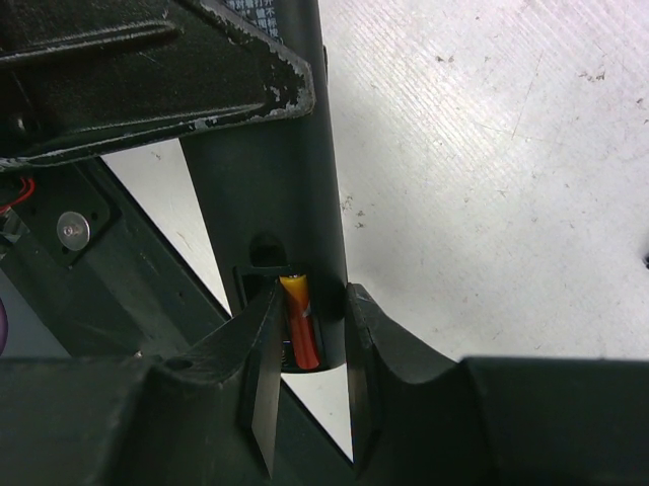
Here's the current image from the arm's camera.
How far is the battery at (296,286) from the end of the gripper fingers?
Approx. 1.4 centimeters

